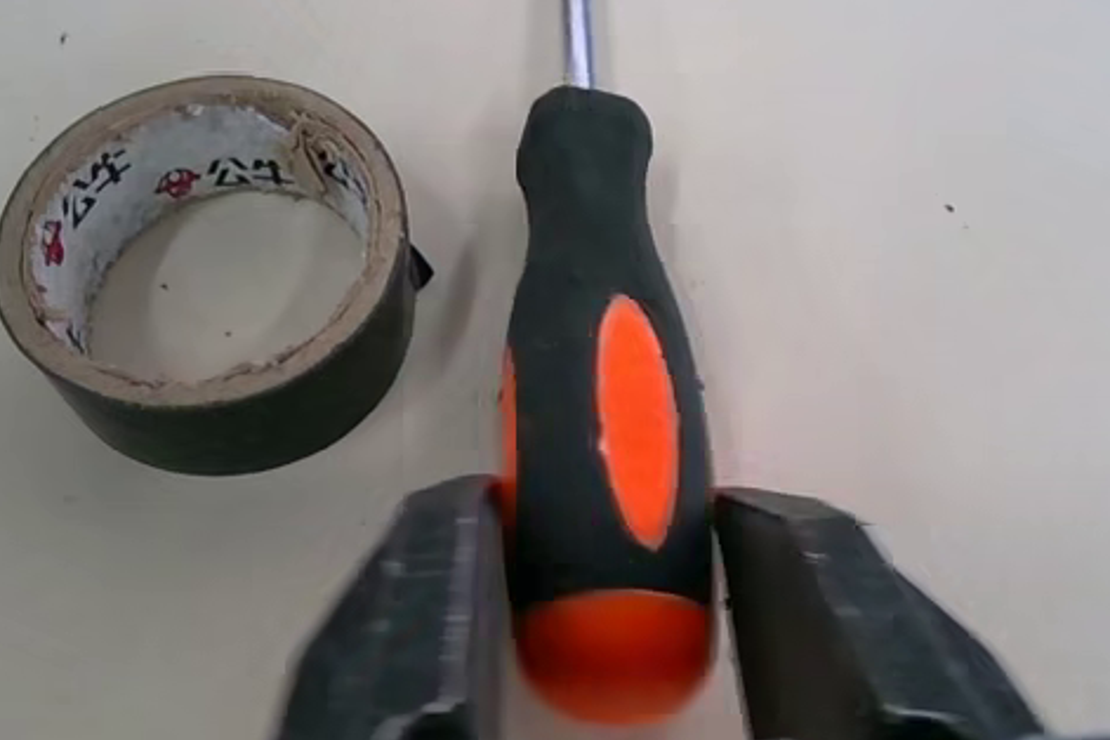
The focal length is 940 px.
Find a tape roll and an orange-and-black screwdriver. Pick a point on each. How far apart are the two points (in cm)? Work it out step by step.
Tape roll: at (206, 269), depth ≈ 13.4 cm
Orange-and-black screwdriver: at (597, 432), depth ≈ 10.3 cm
Difference across the image ≈ 6.0 cm
Depth difference = 13.4 − 10.3 = 3.1 cm
Total distance = √(difference across the image² + depth difference²) = √(6.0² + 3.1²) = 6.8 cm
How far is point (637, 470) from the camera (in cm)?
10.2
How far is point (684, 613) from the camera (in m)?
0.099
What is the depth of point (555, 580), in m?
0.099
